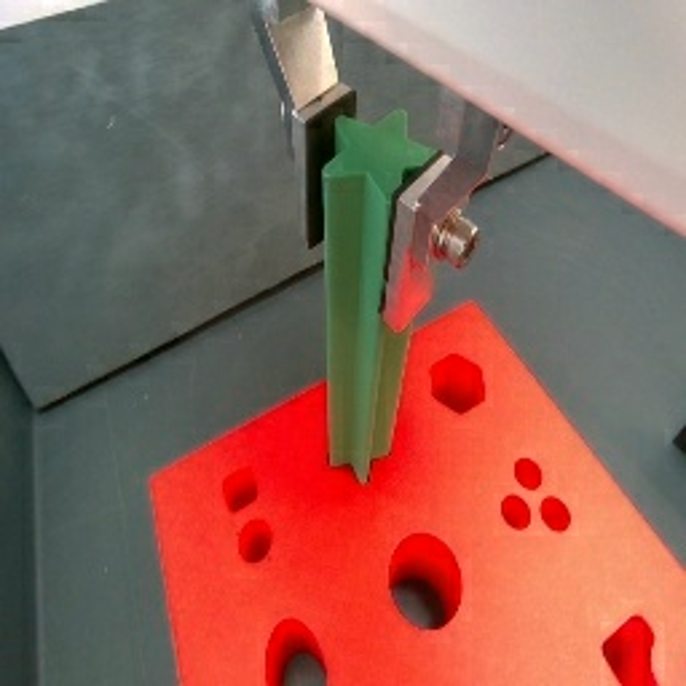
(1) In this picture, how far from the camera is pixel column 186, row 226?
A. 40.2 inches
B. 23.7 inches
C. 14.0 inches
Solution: C
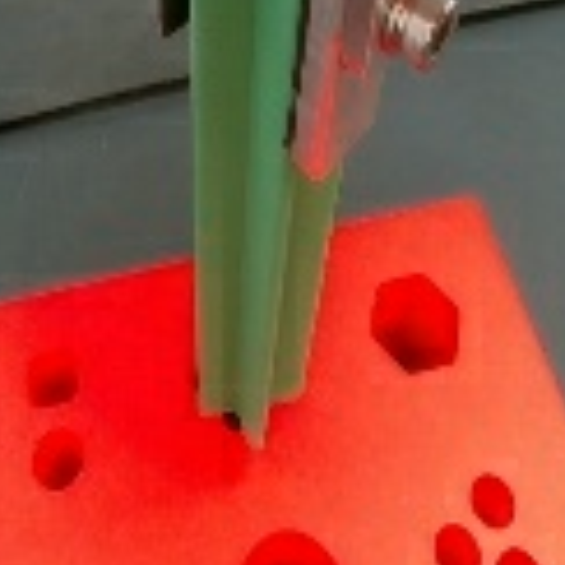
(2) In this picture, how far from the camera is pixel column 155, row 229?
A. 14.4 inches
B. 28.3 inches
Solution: A
